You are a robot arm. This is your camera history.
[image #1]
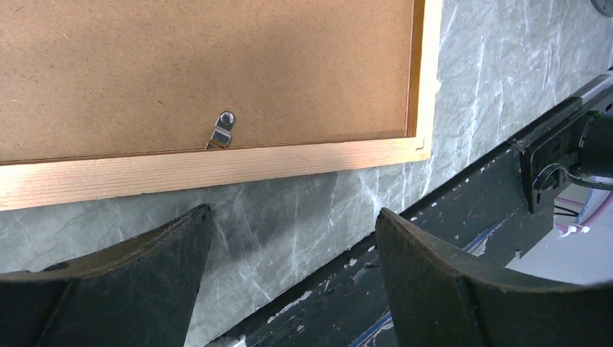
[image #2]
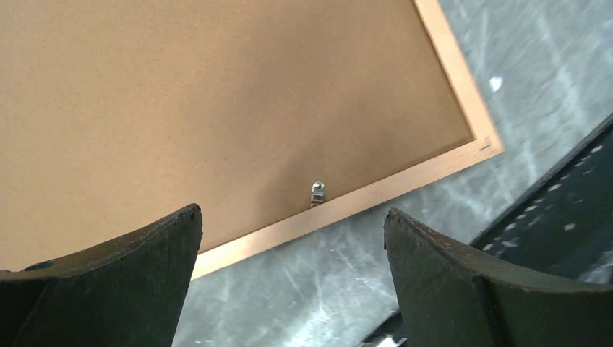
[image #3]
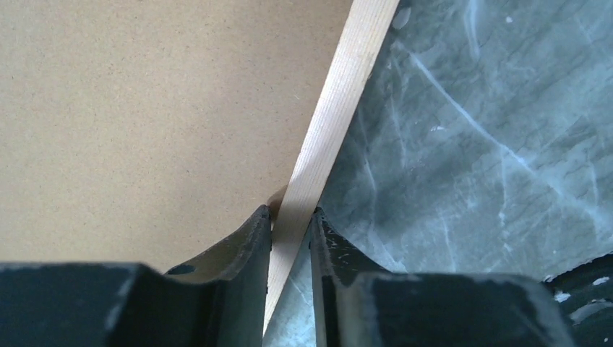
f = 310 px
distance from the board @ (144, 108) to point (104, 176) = 5cm.
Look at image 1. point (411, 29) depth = 18cm.
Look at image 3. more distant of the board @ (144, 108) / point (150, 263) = Point (150, 263).
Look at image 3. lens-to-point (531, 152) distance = 13cm.
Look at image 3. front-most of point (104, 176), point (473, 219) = Point (473, 219).
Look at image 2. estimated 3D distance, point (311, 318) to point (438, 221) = 12cm.
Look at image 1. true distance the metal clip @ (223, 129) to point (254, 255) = 7cm.
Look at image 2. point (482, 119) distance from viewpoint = 21cm.
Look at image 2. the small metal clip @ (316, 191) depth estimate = 22cm.
